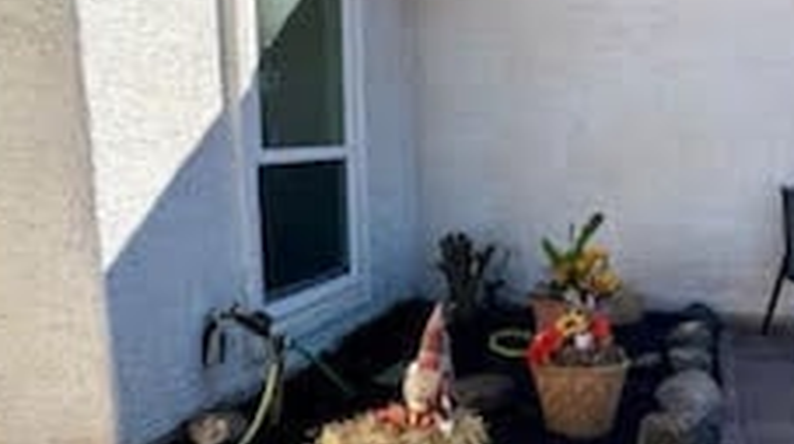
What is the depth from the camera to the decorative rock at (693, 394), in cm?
360.4
